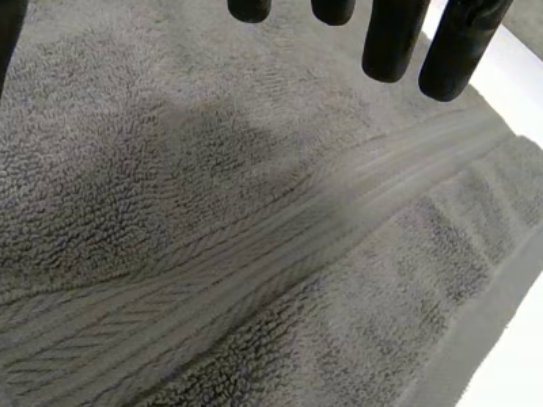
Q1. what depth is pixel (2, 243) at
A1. 13.6 centimetres

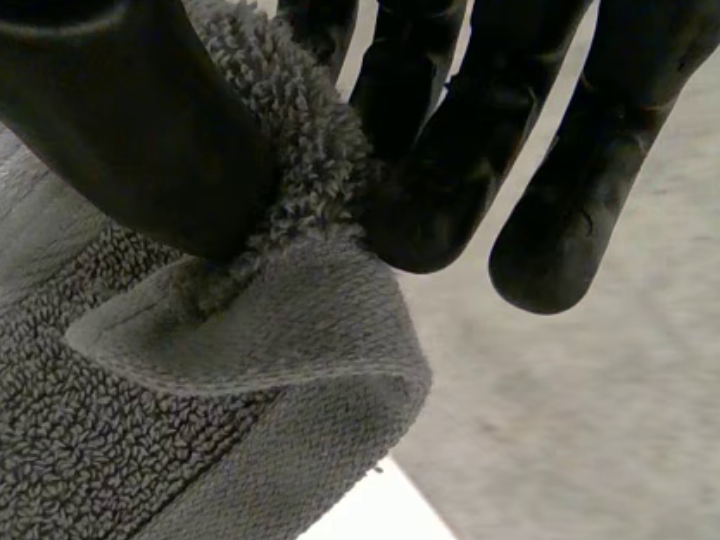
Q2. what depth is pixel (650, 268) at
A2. 60.5 centimetres

